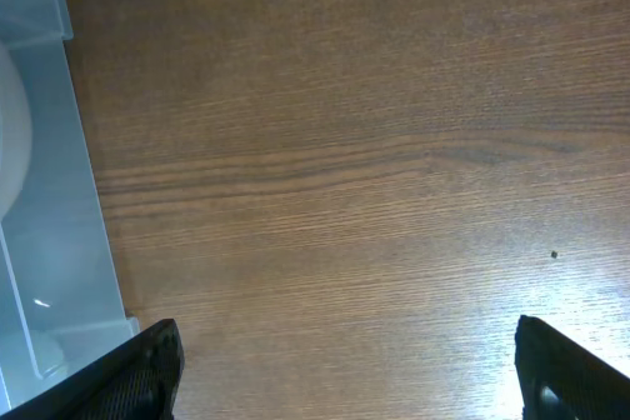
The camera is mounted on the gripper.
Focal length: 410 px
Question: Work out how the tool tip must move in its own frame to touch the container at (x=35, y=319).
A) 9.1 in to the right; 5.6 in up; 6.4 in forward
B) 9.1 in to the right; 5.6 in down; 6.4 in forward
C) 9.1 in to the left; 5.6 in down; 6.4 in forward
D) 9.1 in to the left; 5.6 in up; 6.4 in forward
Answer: C) 9.1 in to the left; 5.6 in down; 6.4 in forward

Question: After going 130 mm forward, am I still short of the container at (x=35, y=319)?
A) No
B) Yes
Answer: B) Yes

